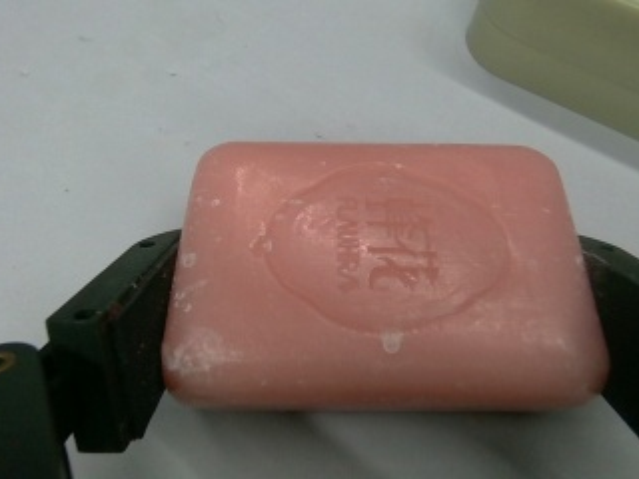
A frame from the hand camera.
* **closer to viewer pixel (462, 44) vs pixel (436, 220):** Pixel (436, 220).
* **closer to viewer pixel (182, 428) vs pixel (518, 324):** Pixel (518, 324).
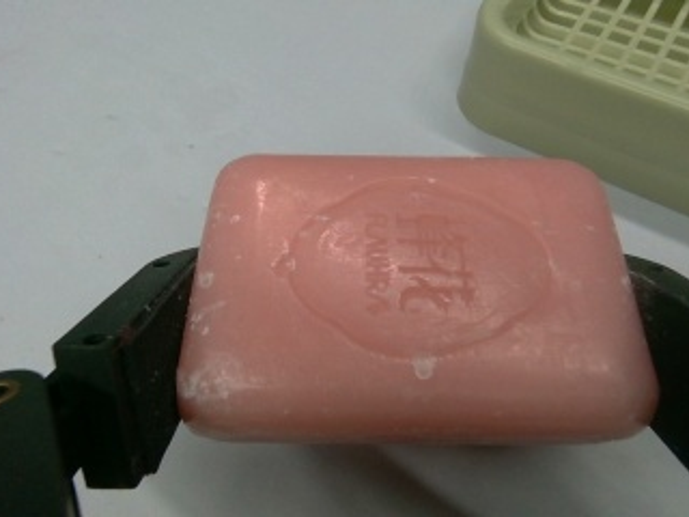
* **closer to viewer pixel (487, 54) vs pixel (188, 328):** Pixel (188, 328).
* **closer to viewer pixel (545, 175) vs pixel (468, 33):** Pixel (545, 175).
